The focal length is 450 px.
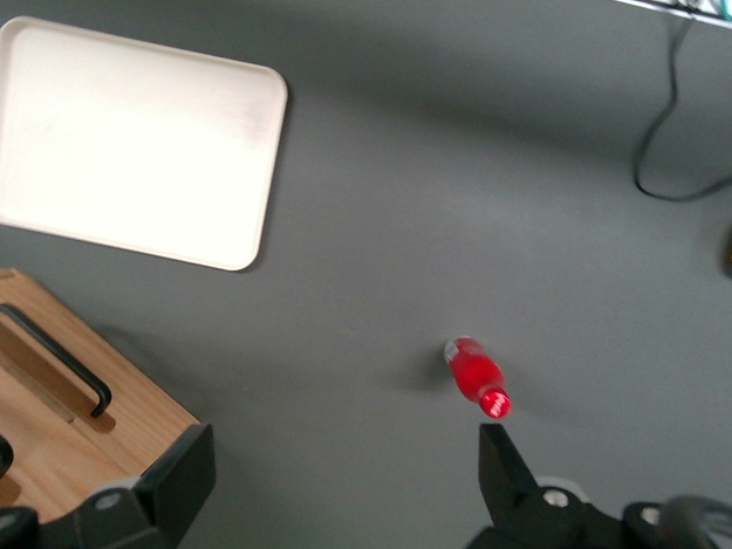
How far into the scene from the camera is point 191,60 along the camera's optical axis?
0.591m

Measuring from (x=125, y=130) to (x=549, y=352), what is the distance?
2.125 ft

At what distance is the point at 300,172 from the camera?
23.67 inches

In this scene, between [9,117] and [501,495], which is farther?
[9,117]

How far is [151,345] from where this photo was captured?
0.627 m

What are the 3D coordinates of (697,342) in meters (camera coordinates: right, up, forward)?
(0.456, -0.094, 0.610)

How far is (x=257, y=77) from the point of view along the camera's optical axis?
59.1 cm

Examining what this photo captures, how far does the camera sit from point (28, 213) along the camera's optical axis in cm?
61.3

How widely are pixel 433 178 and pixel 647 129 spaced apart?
0.943 feet

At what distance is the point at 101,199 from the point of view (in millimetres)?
610

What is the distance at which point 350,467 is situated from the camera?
2.092 feet

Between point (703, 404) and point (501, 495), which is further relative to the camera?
point (703, 404)

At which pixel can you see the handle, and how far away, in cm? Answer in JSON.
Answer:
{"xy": [62, 356], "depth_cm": 49.4}

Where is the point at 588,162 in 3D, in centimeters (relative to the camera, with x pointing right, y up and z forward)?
(29.4, 14.9, 59.2)

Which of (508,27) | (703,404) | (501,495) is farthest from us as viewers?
(703,404)

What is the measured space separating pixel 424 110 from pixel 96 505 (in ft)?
1.890

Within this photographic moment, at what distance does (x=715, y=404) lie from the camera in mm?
618

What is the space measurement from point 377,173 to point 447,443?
386mm
